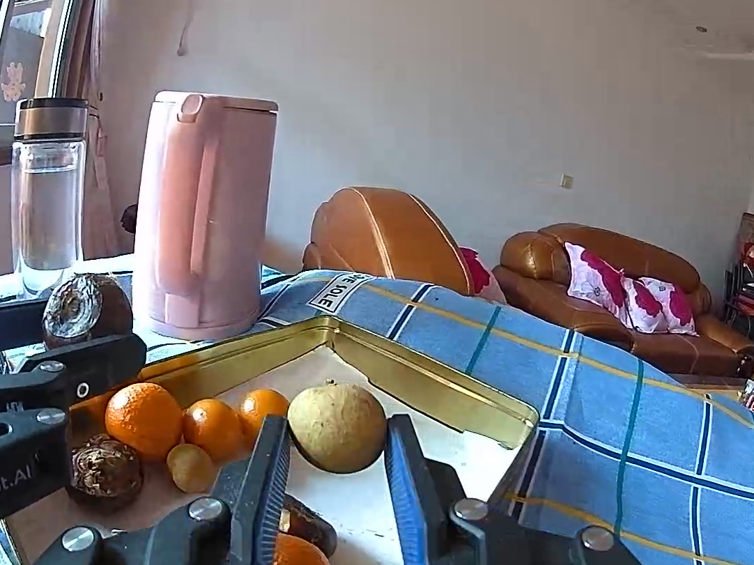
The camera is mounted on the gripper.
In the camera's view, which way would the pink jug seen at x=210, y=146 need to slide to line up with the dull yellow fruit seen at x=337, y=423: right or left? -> right
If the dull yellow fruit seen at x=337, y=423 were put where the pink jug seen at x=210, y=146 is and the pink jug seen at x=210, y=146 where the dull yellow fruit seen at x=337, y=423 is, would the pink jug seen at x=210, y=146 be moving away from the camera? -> no
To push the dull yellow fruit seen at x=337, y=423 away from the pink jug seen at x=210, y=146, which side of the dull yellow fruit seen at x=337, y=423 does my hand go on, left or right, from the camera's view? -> left
